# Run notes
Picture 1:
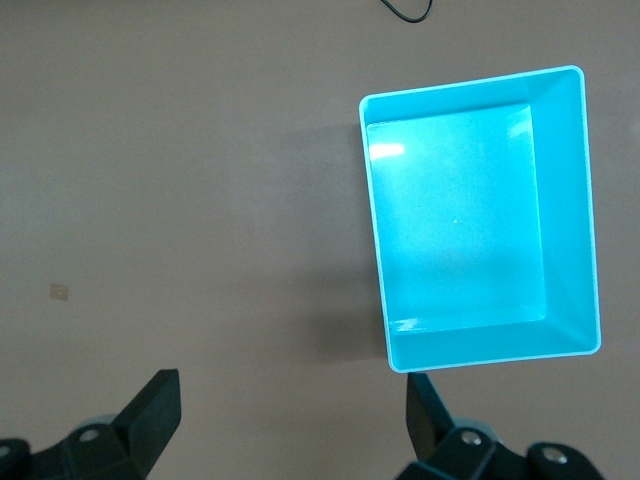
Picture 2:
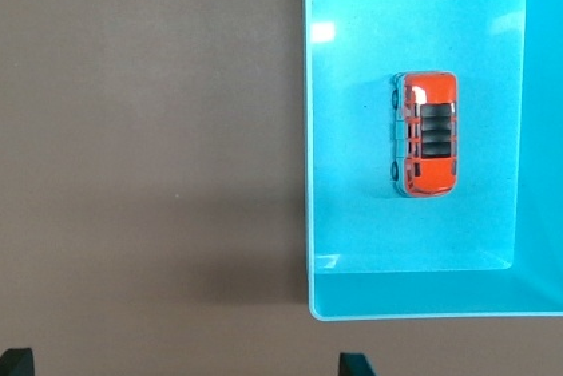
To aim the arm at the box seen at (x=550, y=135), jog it 313 millimetres right and 62 millimetres up.
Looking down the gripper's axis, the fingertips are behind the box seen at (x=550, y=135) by 315 millimetres.
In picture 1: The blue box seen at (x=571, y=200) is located 424 millimetres from the end effector's fingertips.
